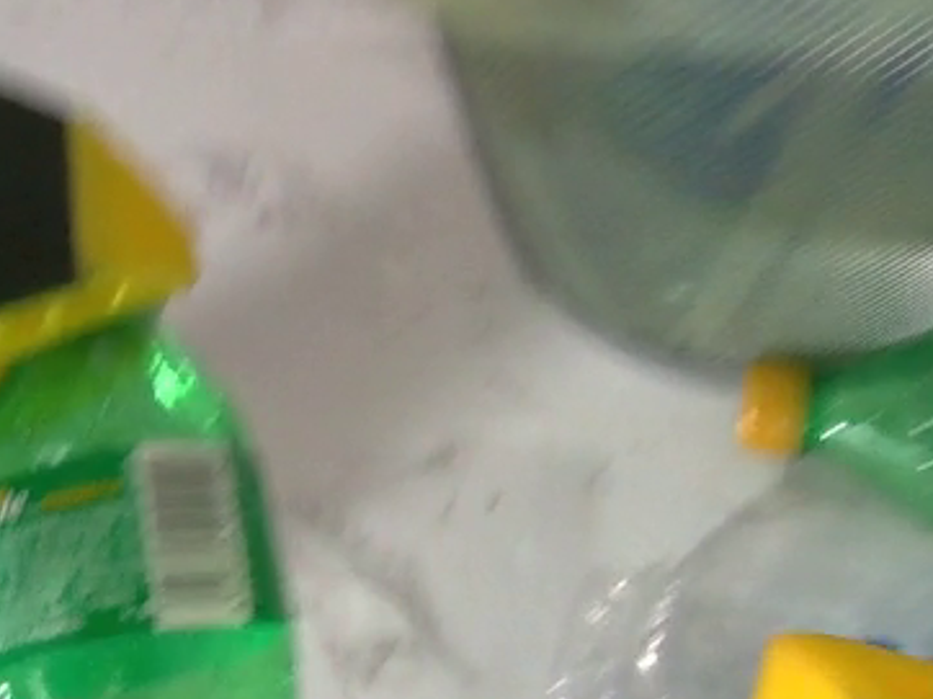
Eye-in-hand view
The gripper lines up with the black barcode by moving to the left.
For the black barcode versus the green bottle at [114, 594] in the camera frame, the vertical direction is up.
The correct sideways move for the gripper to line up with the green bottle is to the left.
